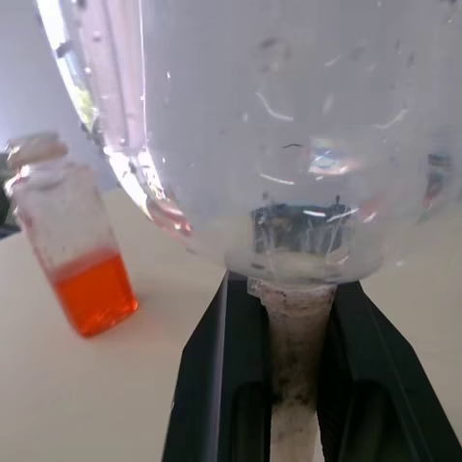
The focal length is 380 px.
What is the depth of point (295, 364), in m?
0.069
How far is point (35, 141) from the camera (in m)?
0.271
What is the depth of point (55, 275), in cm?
29.3
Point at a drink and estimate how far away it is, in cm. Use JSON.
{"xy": [91, 286], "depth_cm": 30.7}
